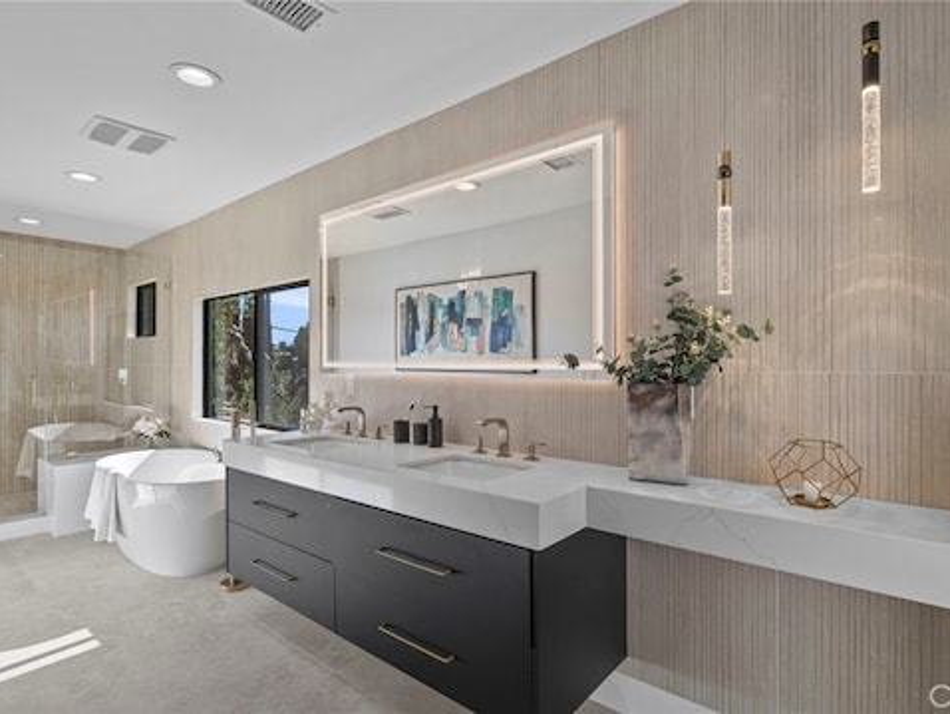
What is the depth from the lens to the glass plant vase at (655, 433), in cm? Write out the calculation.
Edges: (659, 383), (659, 483)
Real size across the line of sight ~ 32.6 cm
Apparent size = 483 - 383 = 100 px
Focal length ~ 530 px
Distance from the camera = focal length * real size / apparent size = 530 * 32.6 / 100 = 172.8 cm
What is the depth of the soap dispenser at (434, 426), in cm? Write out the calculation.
Edges: (435, 404), (435, 448)
Real size across the line of sight ~ 20.6 cm
Apparent size = 448 - 404 = 44 px
Distance from the camera = focal length * real size / apparent size = 530 * 20.6 / 44 = 248.1 cm
